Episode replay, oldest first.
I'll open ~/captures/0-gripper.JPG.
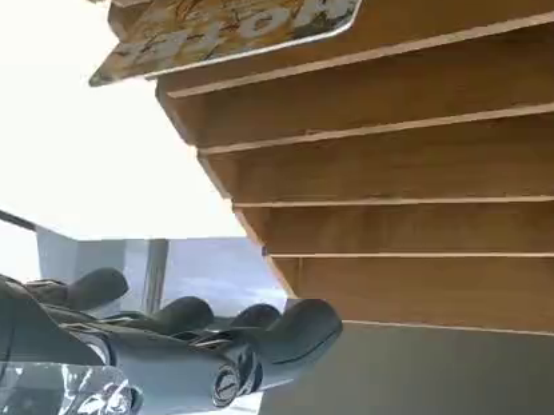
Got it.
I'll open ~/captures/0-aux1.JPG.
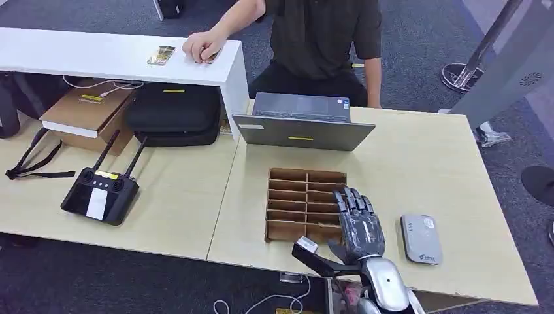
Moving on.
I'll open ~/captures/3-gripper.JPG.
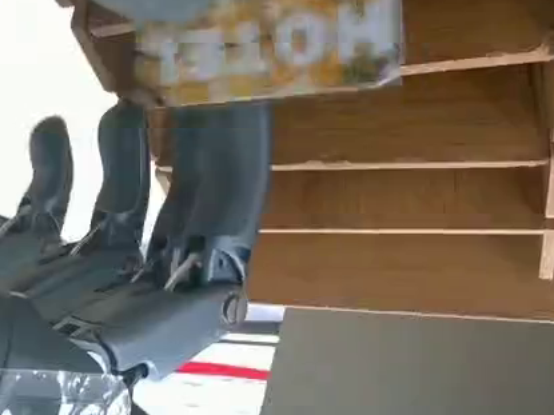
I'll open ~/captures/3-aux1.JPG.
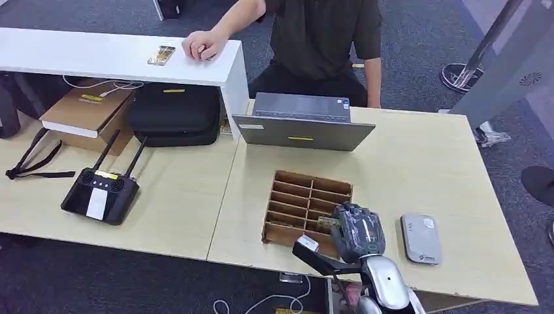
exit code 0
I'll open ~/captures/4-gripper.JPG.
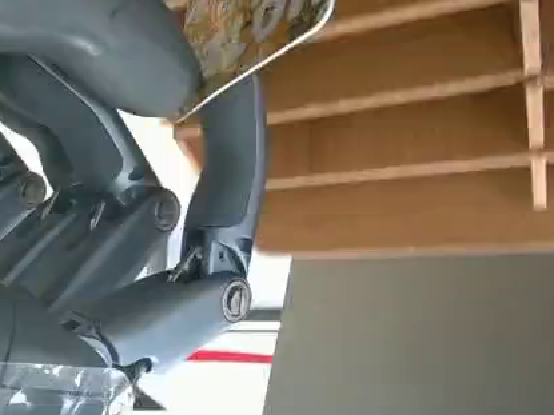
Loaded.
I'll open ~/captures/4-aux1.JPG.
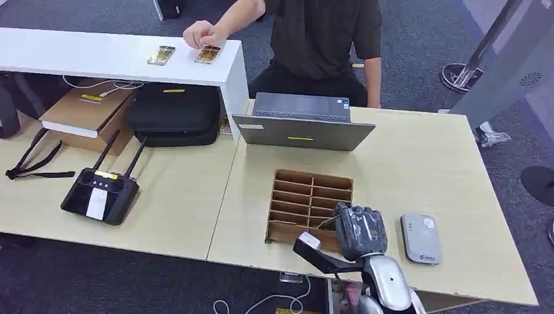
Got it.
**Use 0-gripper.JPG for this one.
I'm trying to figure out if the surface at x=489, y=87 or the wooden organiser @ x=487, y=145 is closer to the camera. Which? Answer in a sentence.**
From the camera's viewpoint, the closer of the surface at x=489, y=87 and the wooden organiser @ x=487, y=145 is the surface at x=489, y=87.

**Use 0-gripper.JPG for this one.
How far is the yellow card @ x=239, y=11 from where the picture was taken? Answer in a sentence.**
The distance from the camera to the yellow card @ x=239, y=11 is 4.2 inches.

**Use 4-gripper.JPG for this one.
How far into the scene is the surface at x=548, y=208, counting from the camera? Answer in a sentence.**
Along the camera's viewing axis, the surface at x=548, y=208 is 7.4 inches out.

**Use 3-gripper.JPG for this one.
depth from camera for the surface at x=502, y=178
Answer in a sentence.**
In camera coordinates, the surface at x=502, y=178 has a depth of 6.8 inches.

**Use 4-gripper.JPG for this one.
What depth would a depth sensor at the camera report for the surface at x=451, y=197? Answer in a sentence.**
The surface at x=451, y=197 is at a depth of 7.8 inches.

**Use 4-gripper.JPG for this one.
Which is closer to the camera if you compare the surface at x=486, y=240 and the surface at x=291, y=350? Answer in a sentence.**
Comparing the surface at x=486, y=240 and the surface at x=291, y=350, the smaller distance from the camera belongs to the surface at x=486, y=240.

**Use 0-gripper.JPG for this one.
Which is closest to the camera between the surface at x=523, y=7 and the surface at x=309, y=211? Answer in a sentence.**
Of the surface at x=523, y=7 and the surface at x=309, y=211, the shallower in depth is the surface at x=523, y=7.

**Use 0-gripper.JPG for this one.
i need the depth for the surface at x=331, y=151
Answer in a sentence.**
The surface at x=331, y=151 lies at roughly 7.1 inches from the camera.

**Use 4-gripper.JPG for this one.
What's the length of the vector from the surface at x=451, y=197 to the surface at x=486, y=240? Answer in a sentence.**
The actual distance between the surface at x=451, y=197 and the surface at x=486, y=240 is close to 0.7 inches.

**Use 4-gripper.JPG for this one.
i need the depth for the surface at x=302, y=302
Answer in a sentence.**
From where the picture was taken, the surface at x=302, y=302 is about 13.1 inches away.

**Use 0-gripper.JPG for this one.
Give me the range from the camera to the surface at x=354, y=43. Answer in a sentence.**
From the lens, the surface at x=354, y=43 is about 5.1 inches away.

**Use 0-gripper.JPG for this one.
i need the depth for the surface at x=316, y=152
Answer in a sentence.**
The distance from the camera to the surface at x=316, y=152 is 7.2 inches.

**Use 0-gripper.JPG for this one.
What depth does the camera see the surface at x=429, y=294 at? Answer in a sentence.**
From the lens, the surface at x=429, y=294 is about 8.0 inches away.

